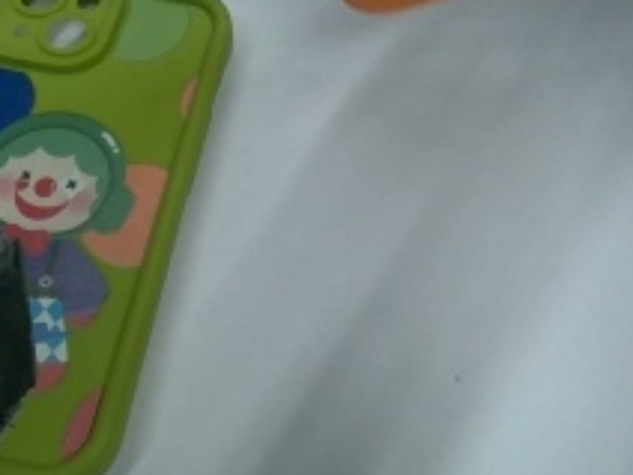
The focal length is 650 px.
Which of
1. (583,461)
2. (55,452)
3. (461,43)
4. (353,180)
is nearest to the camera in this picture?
(55,452)

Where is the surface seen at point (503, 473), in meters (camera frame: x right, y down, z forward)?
(0.046, 0.058, 0.164)

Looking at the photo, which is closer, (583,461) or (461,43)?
(583,461)

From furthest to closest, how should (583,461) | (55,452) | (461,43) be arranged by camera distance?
(461,43)
(583,461)
(55,452)

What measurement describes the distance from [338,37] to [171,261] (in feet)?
0.311

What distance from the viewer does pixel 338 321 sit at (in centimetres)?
17.5

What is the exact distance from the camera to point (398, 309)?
178 millimetres

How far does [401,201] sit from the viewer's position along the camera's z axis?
192 millimetres

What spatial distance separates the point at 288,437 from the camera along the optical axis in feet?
0.531

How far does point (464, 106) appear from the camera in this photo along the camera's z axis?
0.208 meters

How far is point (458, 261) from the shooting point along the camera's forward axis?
186mm

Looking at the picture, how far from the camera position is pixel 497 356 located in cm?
17.6

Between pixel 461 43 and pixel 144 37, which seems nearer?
pixel 144 37

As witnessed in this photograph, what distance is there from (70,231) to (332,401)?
0.265 feet

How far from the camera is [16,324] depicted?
79 mm

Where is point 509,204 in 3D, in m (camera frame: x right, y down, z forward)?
(0.057, -0.010, 0.195)

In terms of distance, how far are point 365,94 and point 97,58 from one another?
8.3 centimetres

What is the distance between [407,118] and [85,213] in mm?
101

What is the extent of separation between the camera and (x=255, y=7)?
8.52 inches

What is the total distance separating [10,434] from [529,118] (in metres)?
0.173

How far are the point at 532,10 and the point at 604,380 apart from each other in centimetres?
12.8

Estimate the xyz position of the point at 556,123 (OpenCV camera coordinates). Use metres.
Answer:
(0.076, -0.036, 0.209)

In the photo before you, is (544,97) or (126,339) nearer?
(126,339)
